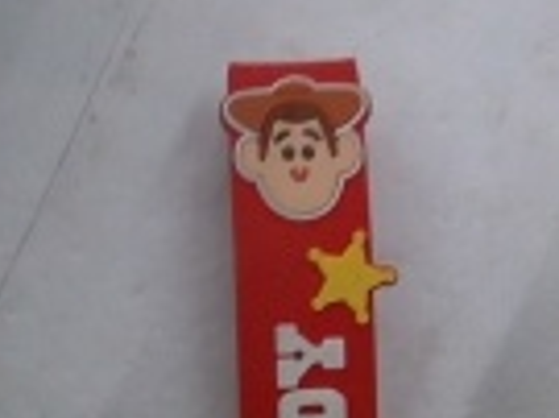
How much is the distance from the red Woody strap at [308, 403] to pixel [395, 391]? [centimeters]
1.8

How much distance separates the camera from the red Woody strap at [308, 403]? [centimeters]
10.4

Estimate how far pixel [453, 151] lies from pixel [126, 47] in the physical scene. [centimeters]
4.7

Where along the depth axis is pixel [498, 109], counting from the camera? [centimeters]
12.8

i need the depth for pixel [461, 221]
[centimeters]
12.4

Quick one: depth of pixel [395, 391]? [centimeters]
11.7

